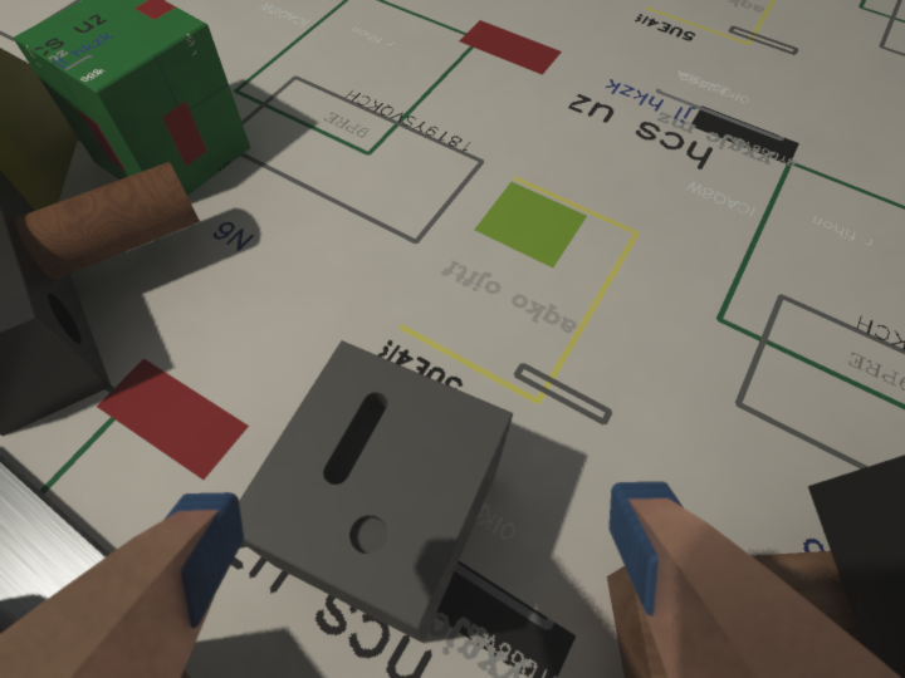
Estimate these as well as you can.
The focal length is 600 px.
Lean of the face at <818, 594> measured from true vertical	90 degrees
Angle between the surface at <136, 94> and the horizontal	90 degrees
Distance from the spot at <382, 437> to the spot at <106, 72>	8.2 inches
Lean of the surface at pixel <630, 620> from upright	0 degrees
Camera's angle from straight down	30 degrees
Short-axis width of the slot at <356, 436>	0.3 inches
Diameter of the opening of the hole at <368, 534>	0.4 inches
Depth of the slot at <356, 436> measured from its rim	0.5 inches
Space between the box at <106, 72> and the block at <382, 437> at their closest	6.3 inches
